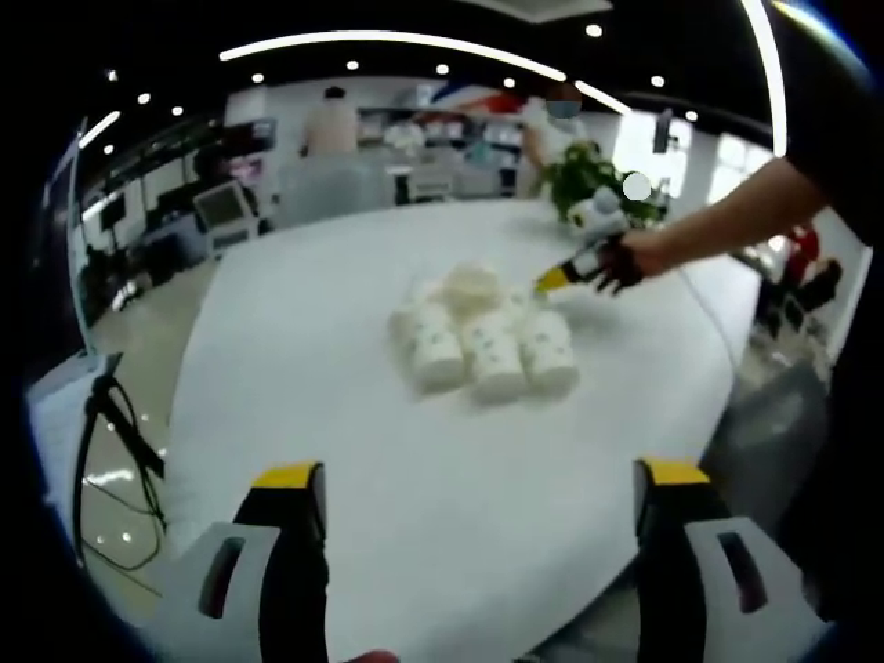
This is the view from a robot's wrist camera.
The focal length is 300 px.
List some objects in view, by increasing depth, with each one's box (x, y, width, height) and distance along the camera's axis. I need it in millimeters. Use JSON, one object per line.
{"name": "white paper cup", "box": [407, 304, 58, 86], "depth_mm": 301}
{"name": "white paper cup", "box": [463, 311, 63, 91], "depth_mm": 310}
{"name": "white paper cup", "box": [521, 311, 58, 83], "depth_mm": 314}
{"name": "white paper cup", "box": [442, 264, 59, 56], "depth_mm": 353}
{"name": "white paper cup", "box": [406, 280, 36, 27], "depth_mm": 374}
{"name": "white paper cup", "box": [500, 289, 37, 45], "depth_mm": 388}
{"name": "green potted plant", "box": [541, 141, 126, 86], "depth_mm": 673}
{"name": "gray chair", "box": [273, 155, 122, 73], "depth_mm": 887}
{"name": "gray chair", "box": [407, 163, 47, 39], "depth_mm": 2658}
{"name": "gray chair", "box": [454, 163, 47, 36], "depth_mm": 2897}

